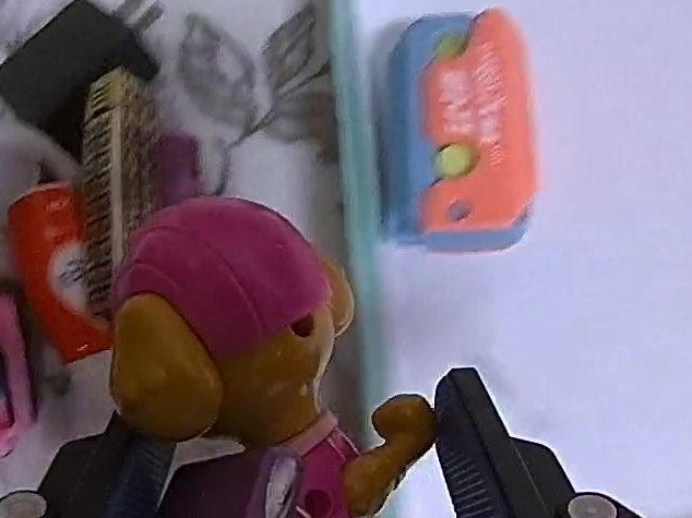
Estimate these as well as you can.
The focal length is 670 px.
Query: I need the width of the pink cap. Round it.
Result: The true width of the pink cap is 0.03 metres.
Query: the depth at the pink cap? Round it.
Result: The camera sees the pink cap at a depth of 0.09 metres.
